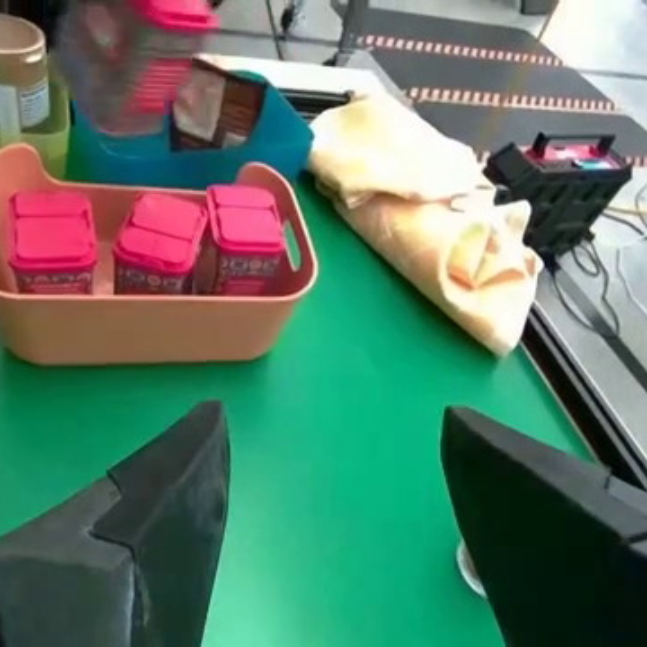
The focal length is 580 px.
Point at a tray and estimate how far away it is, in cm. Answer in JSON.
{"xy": [137, 304], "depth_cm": 33.4}
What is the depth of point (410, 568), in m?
0.338
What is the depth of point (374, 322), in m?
0.468
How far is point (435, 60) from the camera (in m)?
3.212
